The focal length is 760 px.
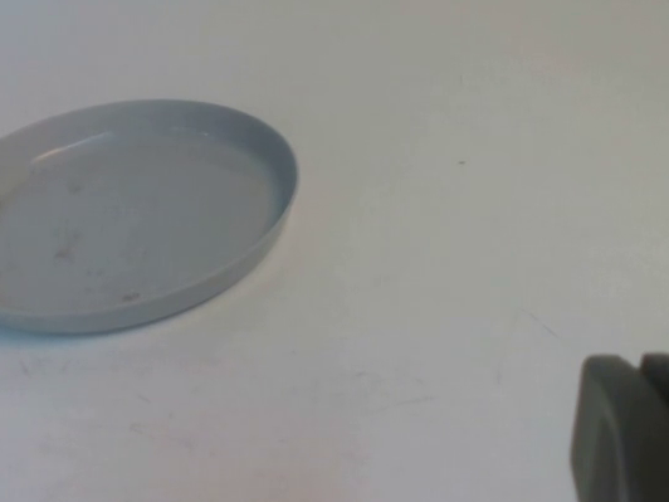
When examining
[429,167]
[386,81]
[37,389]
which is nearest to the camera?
[37,389]

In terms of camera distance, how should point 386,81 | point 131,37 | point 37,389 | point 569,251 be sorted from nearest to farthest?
1. point 37,389
2. point 569,251
3. point 386,81
4. point 131,37

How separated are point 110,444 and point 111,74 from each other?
323 mm

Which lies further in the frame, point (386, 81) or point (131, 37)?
point (131, 37)

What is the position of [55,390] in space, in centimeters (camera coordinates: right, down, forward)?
(-11.1, 5.6, 30.8)

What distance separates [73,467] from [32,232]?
0.154 metres

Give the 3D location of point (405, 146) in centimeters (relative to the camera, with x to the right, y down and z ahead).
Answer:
(4.1, -6.1, 44.3)

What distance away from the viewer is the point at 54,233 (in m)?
0.389

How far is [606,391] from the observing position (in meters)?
0.104

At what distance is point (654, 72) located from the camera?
0.501m

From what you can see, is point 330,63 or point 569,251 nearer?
point 569,251

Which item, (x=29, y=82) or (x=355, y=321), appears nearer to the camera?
(x=355, y=321)

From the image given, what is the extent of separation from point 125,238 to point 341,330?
5.04 inches

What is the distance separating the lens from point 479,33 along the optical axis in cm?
56.3

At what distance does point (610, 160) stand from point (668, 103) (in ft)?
0.261

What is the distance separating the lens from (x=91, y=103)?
0.503 m

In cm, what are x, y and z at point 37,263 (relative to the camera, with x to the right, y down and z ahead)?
(-14.2, 0.6, 37.1)

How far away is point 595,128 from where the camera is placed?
1.471 ft

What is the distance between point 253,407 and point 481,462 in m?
0.089

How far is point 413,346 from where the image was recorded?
31.7 centimetres

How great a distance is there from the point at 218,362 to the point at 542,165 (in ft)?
0.706

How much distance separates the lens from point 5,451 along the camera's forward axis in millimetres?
286

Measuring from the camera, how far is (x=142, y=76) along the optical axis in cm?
53.2
